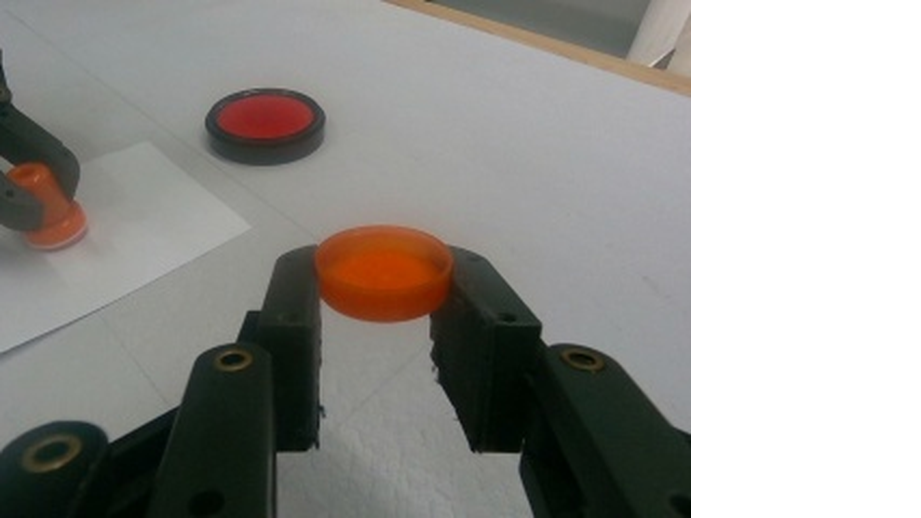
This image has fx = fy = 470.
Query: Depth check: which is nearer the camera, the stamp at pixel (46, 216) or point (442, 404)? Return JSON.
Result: {"value": "point (442, 404)"}
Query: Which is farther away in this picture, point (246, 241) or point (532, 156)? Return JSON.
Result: {"value": "point (532, 156)"}
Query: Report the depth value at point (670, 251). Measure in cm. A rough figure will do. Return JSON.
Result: {"value_cm": 22}
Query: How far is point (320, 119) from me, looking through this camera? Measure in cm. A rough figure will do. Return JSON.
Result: {"value_cm": 27}
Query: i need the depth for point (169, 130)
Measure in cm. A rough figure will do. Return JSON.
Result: {"value_cm": 28}
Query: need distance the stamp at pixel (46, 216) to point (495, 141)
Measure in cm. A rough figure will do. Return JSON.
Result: {"value_cm": 24}
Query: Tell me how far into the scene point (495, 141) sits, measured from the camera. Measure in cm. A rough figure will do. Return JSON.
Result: {"value_cm": 28}
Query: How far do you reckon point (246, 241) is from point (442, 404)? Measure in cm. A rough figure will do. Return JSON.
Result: {"value_cm": 11}
